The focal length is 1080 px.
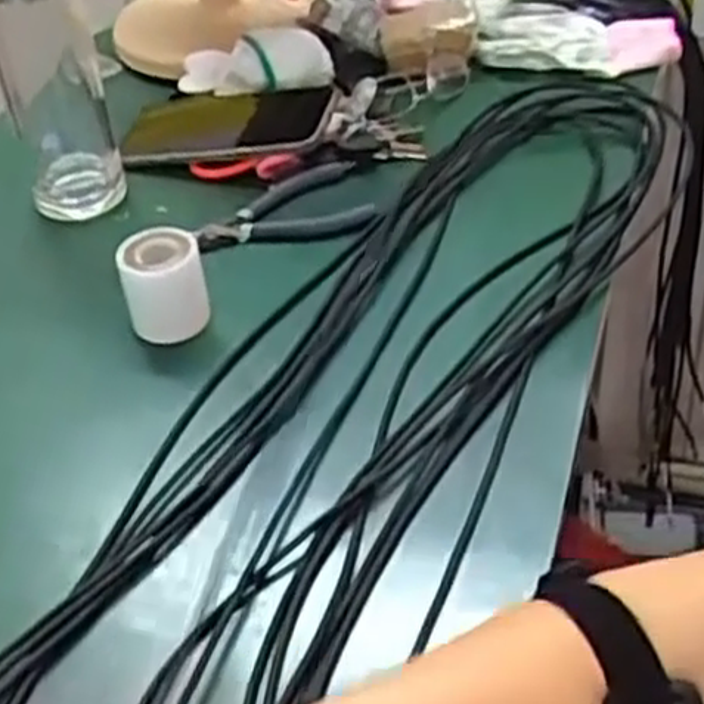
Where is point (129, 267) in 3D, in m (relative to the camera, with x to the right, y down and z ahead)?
(-0.126, -0.047, 0.604)

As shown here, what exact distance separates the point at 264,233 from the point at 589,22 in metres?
0.343

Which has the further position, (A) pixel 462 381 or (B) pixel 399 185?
(B) pixel 399 185

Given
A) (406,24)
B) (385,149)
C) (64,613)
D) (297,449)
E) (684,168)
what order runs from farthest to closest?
(684,168) > (406,24) > (385,149) > (297,449) > (64,613)

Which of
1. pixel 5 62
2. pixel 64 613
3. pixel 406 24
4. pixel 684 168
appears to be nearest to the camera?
pixel 64 613

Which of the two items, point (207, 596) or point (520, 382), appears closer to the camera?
point (207, 596)

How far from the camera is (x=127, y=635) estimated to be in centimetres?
48.6

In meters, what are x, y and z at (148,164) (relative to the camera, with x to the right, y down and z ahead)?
(-0.143, -0.132, 0.750)

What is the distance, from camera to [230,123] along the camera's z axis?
2.800 ft

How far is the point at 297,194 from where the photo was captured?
729 mm

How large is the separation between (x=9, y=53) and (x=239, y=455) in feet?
1.009

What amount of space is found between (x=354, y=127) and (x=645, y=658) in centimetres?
47.3

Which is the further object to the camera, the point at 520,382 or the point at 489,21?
the point at 489,21

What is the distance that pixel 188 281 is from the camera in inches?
24.01

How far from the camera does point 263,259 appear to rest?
68.1 centimetres

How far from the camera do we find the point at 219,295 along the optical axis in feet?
2.105

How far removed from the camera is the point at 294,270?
2.202ft

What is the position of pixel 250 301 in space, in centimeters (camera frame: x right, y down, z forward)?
(-6.1, -3.0, 64.8)

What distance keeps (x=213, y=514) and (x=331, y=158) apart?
1.009 feet

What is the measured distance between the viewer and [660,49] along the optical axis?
0.832 meters

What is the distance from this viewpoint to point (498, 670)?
0.370 m

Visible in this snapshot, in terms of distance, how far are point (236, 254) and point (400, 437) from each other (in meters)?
0.190

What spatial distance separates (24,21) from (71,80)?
0.264ft
